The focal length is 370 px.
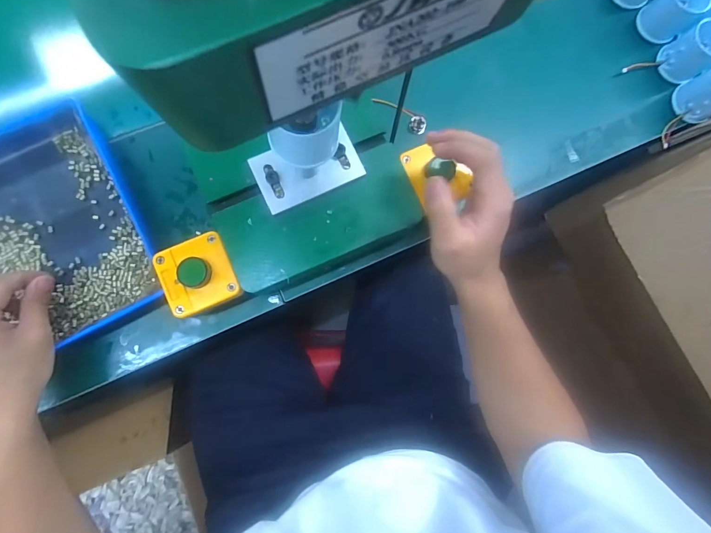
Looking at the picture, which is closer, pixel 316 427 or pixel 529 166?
pixel 529 166

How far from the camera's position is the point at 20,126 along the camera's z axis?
0.40 meters

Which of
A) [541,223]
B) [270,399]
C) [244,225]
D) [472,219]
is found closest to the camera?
[472,219]

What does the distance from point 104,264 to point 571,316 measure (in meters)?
0.83

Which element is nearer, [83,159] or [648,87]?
[83,159]

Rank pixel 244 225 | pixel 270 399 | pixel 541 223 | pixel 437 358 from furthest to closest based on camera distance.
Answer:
pixel 541 223 → pixel 270 399 → pixel 437 358 → pixel 244 225

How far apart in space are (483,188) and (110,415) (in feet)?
2.81

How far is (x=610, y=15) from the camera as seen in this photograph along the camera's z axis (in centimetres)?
51.0

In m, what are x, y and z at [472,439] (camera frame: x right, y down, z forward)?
(0.148, 0.220, 0.486)

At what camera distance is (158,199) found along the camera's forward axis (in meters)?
0.41

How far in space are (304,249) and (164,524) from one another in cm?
77.8

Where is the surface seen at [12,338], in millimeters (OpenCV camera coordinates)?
(-294, 61, 311)

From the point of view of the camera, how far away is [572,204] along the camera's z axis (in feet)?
2.37

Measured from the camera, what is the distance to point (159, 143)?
0.42 metres

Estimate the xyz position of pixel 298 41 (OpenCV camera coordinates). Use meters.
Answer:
(-0.013, -0.051, 0.082)

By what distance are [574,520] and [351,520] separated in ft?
0.65

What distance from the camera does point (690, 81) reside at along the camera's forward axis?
472 mm

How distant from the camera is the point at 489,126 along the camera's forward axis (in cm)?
47.5

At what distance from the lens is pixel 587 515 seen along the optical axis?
12.26 inches

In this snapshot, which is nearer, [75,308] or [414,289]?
[75,308]

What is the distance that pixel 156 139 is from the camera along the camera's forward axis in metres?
0.42

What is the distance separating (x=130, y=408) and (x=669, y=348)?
0.94 m

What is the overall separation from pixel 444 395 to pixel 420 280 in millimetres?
162
